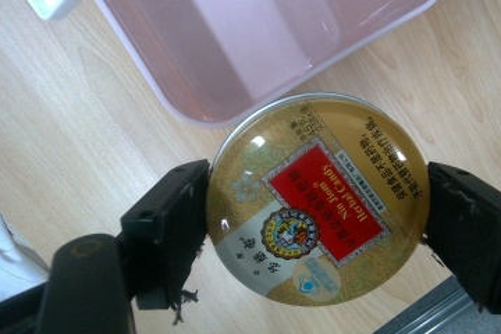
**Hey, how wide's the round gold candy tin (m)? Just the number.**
0.066

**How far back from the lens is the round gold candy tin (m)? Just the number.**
0.086

